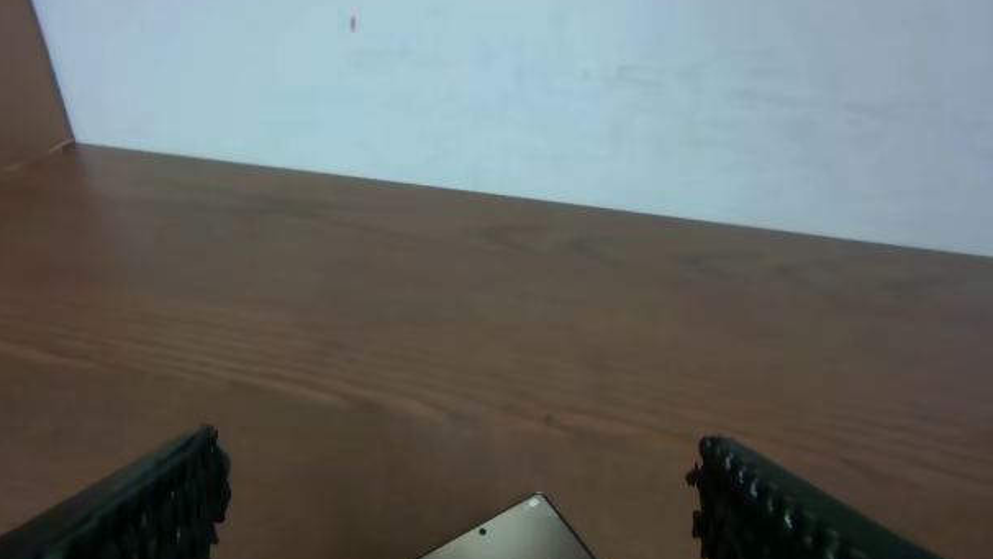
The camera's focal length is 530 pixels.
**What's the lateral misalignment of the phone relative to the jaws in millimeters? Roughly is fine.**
25 right

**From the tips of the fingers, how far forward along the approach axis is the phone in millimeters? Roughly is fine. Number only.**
97

